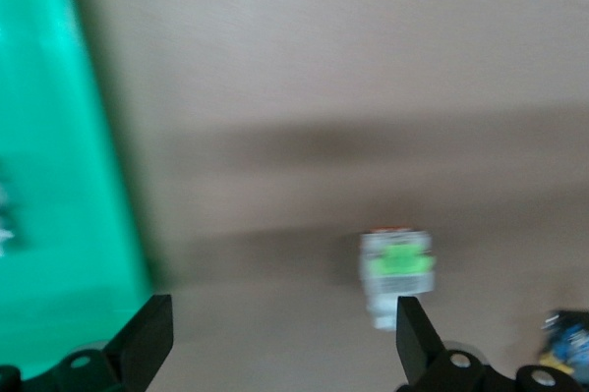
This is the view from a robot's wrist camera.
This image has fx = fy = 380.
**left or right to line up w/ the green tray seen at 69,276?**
Easy: left.

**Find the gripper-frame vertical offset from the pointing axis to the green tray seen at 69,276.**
Move 25 mm down.

